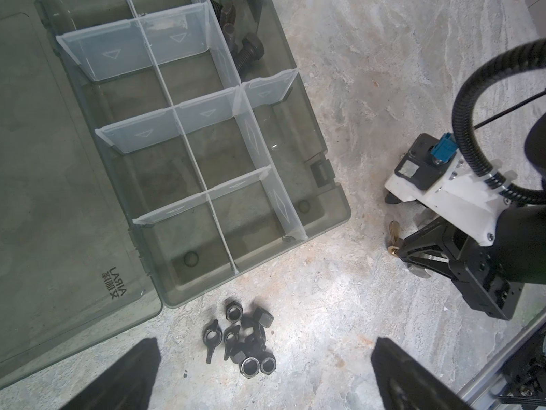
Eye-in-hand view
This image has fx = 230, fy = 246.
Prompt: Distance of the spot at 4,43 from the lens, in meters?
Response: Roughly 0.22 meters from the viewpoint.

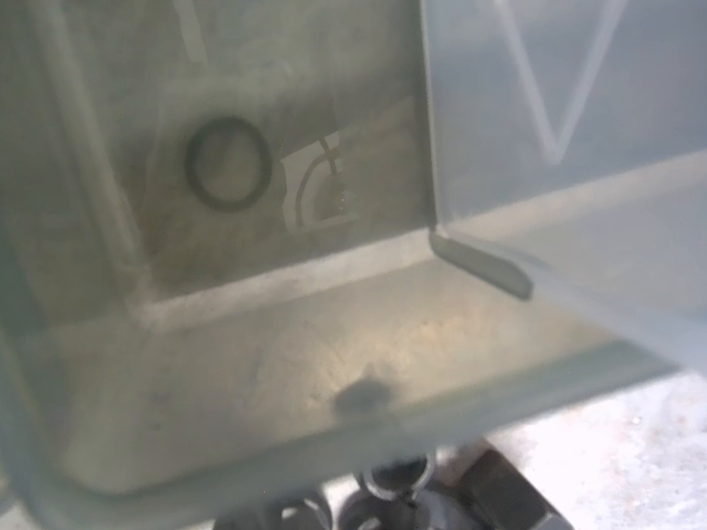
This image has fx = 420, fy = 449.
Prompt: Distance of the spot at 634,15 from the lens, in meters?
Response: Roughly 0.09 meters from the viewpoint.

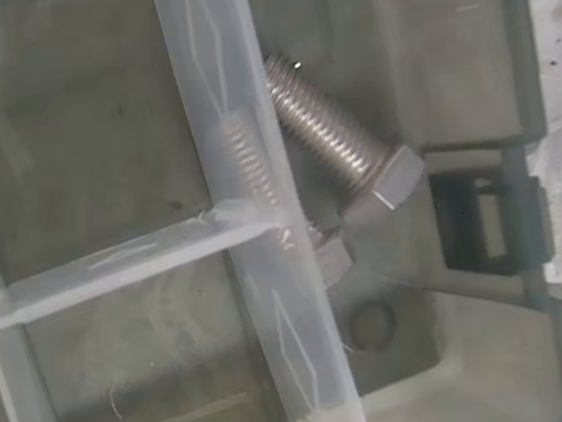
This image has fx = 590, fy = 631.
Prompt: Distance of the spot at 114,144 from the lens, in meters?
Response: Roughly 0.16 meters from the viewpoint.

